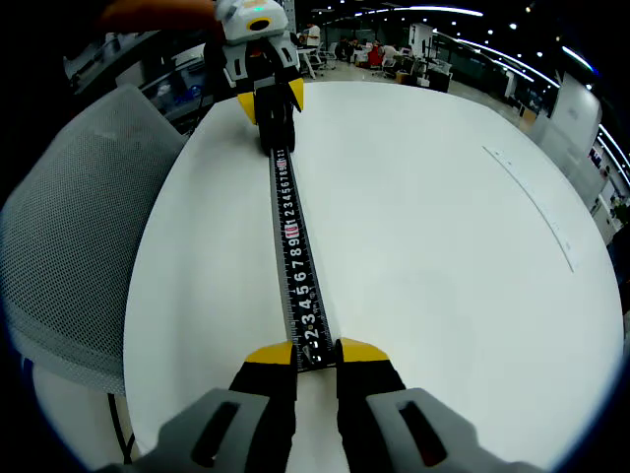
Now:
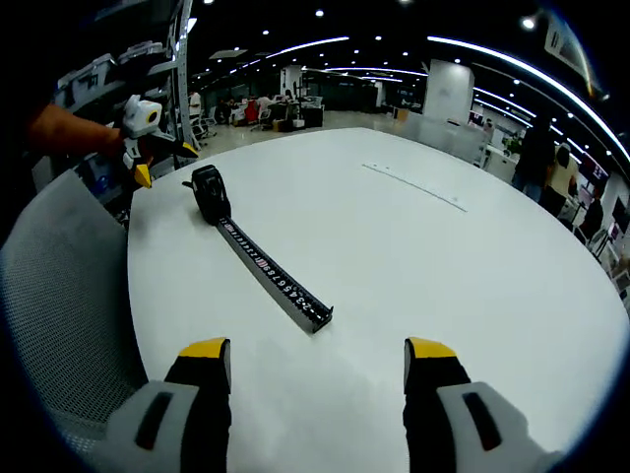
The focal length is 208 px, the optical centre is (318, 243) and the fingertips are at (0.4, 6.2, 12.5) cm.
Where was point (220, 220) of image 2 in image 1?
[277, 151]
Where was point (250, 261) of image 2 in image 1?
[277, 222]
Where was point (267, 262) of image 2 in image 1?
[297, 231]
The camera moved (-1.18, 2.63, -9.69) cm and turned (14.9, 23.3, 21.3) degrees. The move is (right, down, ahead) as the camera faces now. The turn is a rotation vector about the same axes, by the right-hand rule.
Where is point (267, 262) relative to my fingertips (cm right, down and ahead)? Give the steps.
Match in image 1: (297, 231)
Lens distortion: small
With the camera's turn undone = (297, 231) rotated by (-14.9, -23.3, -21.3) degrees = (210, 315)
Disparity in x = 210 − 267 = -57 px
Pixels from centre = 210 − 318 = -108 px
Depth = (focal length × move right − pixels from centre × move ahead) / disparity = (208 × (-1.18) − (-108) × (-9.69)) / (-57) = (-245.44 − 1046.52) / (-57) = -1291.96 / (-57) = 22.7 cm
Right of the camera ≈ -5.7 cm
Down from the camera ≈ 2.2 cm
From the fingertips = (right, down, depth) − fingertips = (-5.7, 2.2, 22.7) − (0.4, 6.2, 12.5) = (-6.1, -4.0, 10.2) cm
Is that point where the fingertips would close? no
